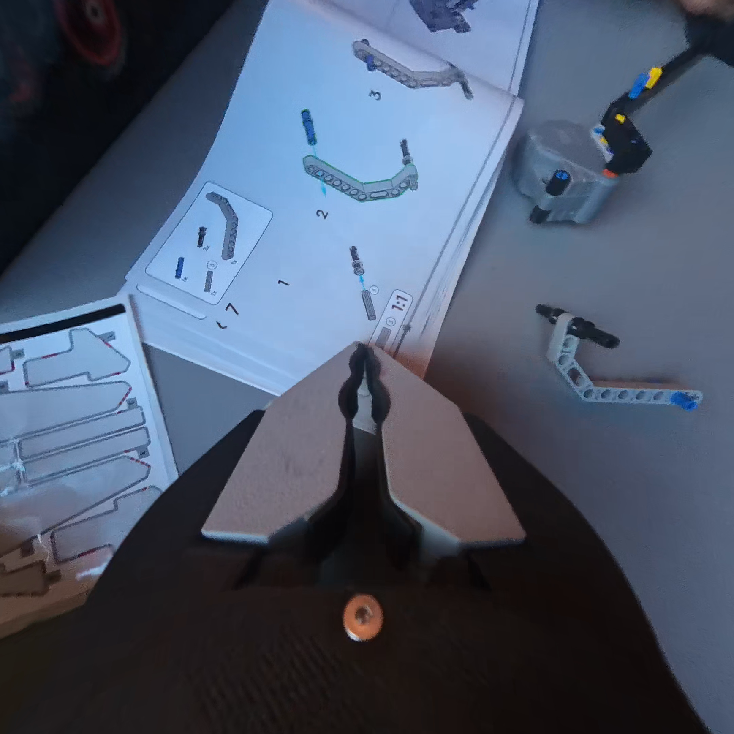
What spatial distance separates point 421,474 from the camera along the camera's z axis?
0.250 ft

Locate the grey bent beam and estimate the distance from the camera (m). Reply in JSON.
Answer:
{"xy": [614, 395], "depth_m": 0.159}

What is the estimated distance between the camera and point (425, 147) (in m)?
0.17

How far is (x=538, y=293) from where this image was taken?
0.586 feet

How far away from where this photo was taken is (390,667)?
0.04 m

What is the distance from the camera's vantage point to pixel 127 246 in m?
0.15

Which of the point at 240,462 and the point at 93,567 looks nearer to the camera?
the point at 240,462

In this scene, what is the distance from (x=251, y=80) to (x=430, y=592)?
21.1 cm

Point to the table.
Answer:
(619,545)

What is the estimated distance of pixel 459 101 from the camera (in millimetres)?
166

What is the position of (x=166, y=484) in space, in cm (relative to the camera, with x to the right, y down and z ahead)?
(-7.7, 4.6, 12.9)

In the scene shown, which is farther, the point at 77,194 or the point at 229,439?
the point at 77,194

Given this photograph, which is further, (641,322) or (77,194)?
(641,322)

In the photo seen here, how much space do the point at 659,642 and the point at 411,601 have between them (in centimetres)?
16.8

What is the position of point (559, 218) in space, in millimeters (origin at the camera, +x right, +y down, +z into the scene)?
(101, -76, 181)

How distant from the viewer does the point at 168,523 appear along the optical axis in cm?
6.5

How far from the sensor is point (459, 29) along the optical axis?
0.22 m

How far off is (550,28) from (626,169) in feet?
0.51

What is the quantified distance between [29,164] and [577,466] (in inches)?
10.27
